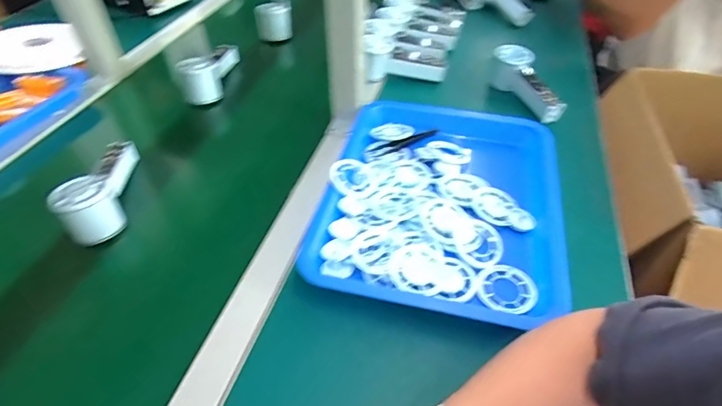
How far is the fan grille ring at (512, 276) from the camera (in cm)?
44.2
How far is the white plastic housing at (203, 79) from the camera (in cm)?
71.9
